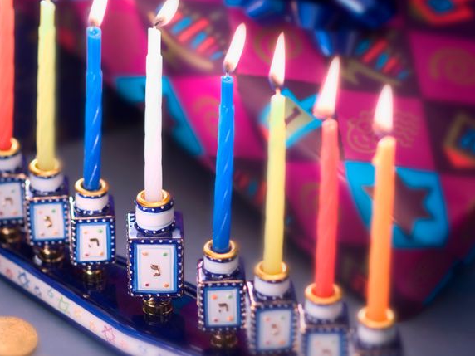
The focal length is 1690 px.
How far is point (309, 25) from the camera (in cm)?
93.4
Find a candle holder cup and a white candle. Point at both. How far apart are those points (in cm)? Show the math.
Candle holder cup: pixel (155, 255), depth ≈ 85.4 cm
White candle: pixel (155, 106), depth ≈ 82.9 cm
Difference across the image ≈ 7.4 cm
Depth difference = 85.4 - 82.9 = 2.5 cm
Straight-line distance = √(difference across the image² + depth difference²) = √(7.4² + 2.5²) = 7.8 cm
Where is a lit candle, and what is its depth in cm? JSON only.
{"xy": [275, 168], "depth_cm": 80.4}
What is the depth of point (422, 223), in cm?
87.7
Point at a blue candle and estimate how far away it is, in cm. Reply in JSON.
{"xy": [224, 168], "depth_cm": 82.1}
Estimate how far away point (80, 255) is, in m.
0.890
